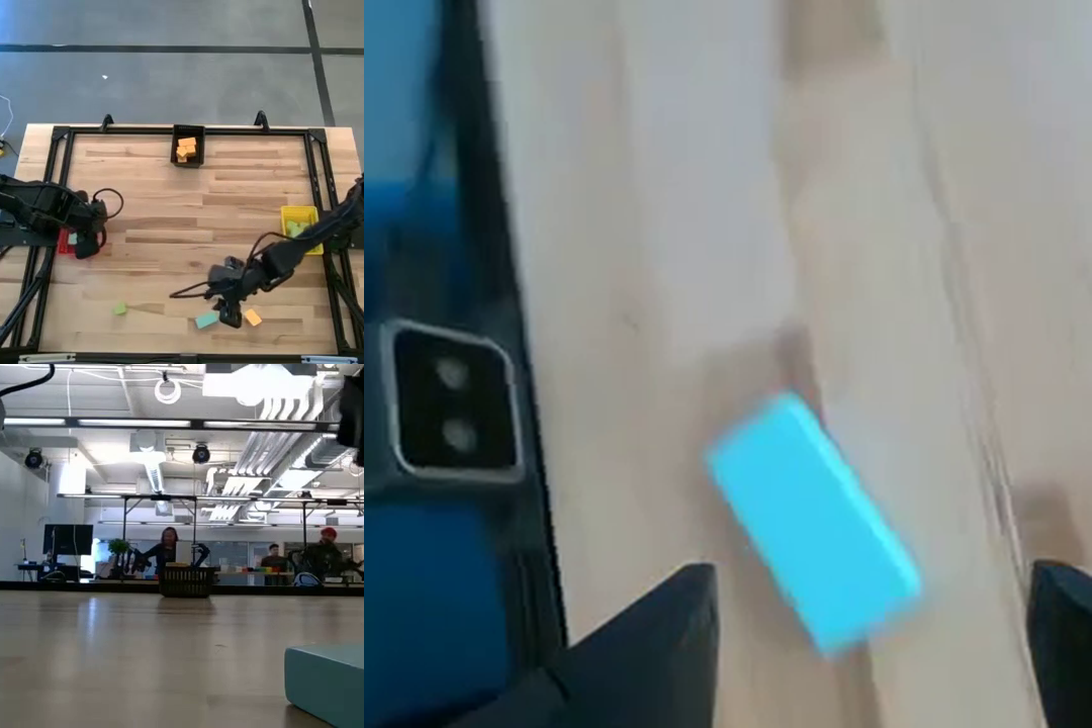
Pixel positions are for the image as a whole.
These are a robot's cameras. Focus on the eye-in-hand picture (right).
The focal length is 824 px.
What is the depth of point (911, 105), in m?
0.219
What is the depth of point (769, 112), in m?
0.235
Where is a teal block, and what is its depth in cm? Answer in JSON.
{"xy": [815, 521], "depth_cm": 20.4}
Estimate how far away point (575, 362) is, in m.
0.254
